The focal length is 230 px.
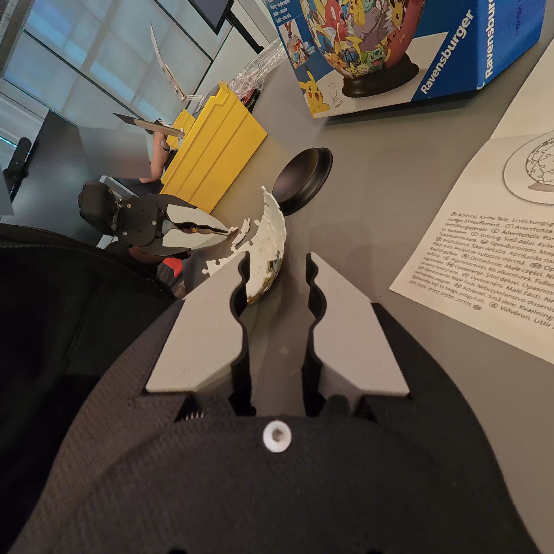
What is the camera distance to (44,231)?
0.967ft

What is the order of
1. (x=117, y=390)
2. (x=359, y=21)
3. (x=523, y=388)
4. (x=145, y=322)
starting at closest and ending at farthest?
(x=117, y=390) → (x=523, y=388) → (x=359, y=21) → (x=145, y=322)

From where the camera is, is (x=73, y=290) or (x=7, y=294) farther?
(x=73, y=290)

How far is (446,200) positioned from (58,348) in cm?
36.7

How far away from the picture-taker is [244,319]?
245 mm

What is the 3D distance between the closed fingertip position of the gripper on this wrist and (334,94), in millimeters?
196

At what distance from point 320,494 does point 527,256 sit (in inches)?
5.05

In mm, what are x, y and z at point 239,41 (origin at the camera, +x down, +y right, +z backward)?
(-4006, -646, -3957)

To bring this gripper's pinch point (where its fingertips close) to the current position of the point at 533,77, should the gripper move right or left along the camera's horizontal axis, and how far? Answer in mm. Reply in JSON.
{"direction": "right", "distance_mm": 144}

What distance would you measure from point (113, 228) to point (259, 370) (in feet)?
0.90

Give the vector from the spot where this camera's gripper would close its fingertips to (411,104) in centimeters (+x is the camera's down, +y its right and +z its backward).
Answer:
(-13.0, 11.2, -4.3)

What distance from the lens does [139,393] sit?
6.1cm

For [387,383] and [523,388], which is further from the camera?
[523,388]

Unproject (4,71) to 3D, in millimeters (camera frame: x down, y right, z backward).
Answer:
(-2905, -3845, -3279)

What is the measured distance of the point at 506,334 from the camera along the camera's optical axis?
9.7cm

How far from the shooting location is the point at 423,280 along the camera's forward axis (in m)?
0.13

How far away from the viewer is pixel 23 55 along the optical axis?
330.7cm

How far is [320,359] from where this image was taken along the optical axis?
0.07 m

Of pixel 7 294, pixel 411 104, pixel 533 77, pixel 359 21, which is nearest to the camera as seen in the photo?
pixel 533 77

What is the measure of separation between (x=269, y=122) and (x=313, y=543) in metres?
0.57

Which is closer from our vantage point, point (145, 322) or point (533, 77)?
point (533, 77)

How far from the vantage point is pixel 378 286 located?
0.15 m

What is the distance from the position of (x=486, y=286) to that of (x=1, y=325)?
37.5 cm

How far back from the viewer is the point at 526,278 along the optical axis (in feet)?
0.33

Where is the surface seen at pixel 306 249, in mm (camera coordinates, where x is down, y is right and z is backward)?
(-26, 28, -218)

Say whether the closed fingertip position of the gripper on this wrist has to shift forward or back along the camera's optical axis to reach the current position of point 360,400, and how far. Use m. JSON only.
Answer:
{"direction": "back", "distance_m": 0.090}

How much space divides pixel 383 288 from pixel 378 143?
141 millimetres
